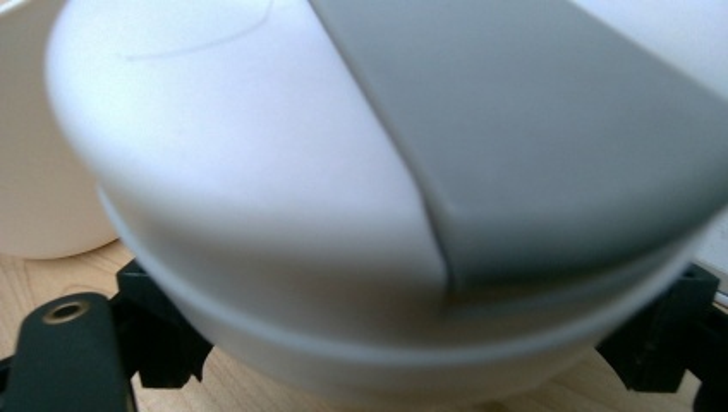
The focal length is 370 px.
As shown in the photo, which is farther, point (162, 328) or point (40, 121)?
point (40, 121)

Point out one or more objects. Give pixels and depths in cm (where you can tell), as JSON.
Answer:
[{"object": "mug", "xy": [43, 172], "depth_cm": 12.4}, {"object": "container", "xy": [258, 172]}]

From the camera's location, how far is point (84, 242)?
14.8 cm

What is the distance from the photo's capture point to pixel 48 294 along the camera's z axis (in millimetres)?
146

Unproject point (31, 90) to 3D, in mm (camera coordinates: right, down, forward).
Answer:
(-98, -34, 110)

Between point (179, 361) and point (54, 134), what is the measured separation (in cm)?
9.5

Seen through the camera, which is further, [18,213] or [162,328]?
[18,213]

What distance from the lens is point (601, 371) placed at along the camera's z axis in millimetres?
118

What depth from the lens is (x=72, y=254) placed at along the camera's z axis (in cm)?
15.2

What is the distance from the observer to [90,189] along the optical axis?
0.137 metres

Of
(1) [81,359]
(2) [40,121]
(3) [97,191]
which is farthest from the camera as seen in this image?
(3) [97,191]

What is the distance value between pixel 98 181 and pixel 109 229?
2.7cm

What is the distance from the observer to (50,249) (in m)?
0.145

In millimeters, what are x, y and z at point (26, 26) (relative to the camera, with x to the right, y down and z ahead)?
(-93, -49, 103)

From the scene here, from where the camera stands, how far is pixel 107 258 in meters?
0.155

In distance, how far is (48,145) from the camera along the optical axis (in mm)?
121

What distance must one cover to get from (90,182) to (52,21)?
0.053 m
